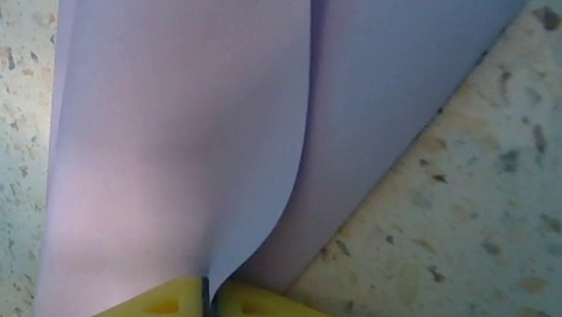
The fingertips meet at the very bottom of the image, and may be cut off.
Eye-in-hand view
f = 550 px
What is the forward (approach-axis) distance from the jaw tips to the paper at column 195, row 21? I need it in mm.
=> Around 9 mm to go.
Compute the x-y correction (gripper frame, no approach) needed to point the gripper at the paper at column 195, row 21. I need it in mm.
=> Move 3 mm to the left and 48 mm up.
